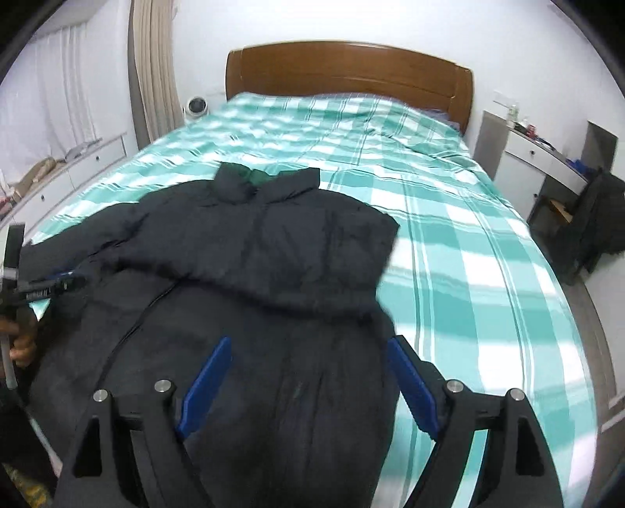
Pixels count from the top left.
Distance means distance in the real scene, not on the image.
what is distance between pixel <370, 90> and pixel <345, 168>
1.14 meters
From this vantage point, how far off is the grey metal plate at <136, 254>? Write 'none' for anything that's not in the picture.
none
Point to the woven cotton-like bedsheet, then give the depth in m. Write 'none' for anything that's not in the picture.
<469, 242>, 0.39 meters
